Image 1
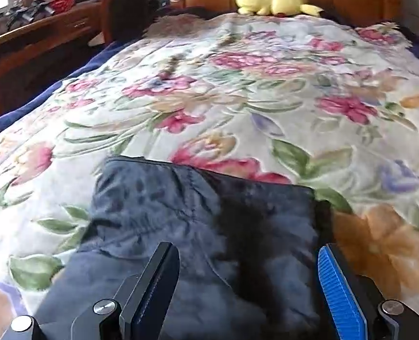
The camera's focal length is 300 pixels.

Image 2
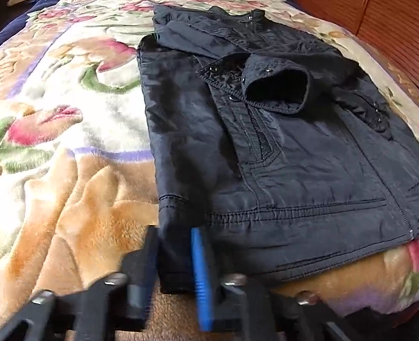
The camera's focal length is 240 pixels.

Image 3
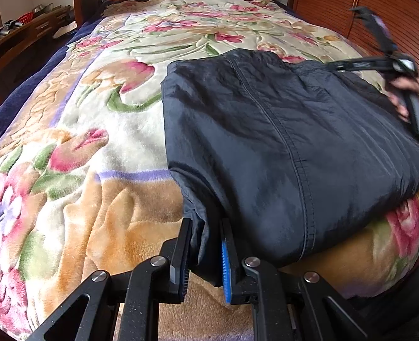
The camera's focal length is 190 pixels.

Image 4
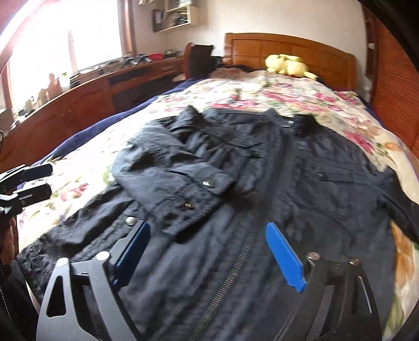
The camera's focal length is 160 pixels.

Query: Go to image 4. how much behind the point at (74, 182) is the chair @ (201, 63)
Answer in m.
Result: 0.85 m.
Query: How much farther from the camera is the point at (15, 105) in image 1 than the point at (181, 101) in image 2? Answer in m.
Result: 1.09 m.
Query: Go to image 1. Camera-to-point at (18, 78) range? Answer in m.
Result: 1.32 m.
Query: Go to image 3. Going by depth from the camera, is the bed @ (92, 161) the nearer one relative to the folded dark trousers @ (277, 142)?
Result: No.
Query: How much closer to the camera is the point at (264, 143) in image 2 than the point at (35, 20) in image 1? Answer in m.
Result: 1.20 m.
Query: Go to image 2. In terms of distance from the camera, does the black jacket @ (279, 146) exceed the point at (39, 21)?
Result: No.
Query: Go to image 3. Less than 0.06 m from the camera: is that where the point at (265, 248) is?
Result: No.
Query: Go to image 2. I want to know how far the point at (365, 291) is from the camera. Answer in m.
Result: 0.13 m.
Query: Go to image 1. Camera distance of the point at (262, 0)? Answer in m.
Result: 1.39 m.
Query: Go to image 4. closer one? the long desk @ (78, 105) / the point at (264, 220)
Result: The point at (264, 220).
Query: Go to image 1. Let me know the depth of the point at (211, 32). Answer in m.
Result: 1.43 m.
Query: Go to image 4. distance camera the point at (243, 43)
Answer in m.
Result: 1.25 m.
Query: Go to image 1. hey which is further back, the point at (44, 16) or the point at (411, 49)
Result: The point at (44, 16).
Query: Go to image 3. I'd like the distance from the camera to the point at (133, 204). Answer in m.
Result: 0.15 m.
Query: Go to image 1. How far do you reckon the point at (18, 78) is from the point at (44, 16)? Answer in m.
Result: 0.48 m.
